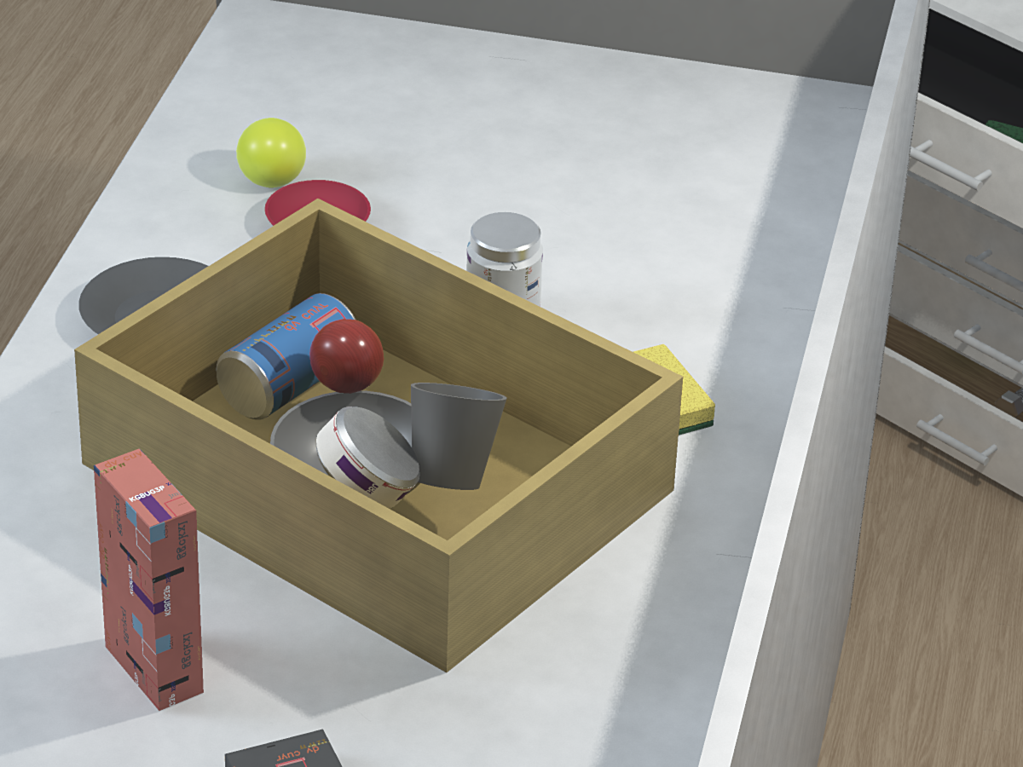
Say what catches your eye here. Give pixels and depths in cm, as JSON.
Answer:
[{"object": "can", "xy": [276, 359], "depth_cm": 257.0}, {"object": "ball", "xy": [271, 152], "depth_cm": 285.0}]

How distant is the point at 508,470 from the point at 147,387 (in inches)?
12.68

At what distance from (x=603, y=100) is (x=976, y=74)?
731mm

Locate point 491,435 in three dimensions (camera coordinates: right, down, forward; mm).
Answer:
(-16, 42, 2437)

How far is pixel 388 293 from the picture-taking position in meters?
2.645

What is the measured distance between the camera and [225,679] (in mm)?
2339

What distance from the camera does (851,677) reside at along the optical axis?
11.218 feet

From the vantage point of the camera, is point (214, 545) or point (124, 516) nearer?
point (124, 516)

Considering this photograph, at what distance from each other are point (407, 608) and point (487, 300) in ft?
1.097

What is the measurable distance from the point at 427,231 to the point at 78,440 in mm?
441

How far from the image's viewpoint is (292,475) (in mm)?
2362

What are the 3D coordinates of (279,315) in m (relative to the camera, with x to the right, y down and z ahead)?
(-0.206, -0.060, 2.670)

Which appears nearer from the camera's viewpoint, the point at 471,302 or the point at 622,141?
the point at 471,302

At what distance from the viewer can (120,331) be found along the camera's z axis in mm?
2498

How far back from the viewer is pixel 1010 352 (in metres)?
3.658

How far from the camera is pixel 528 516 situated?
2.357m

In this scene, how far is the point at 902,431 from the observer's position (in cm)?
378.9
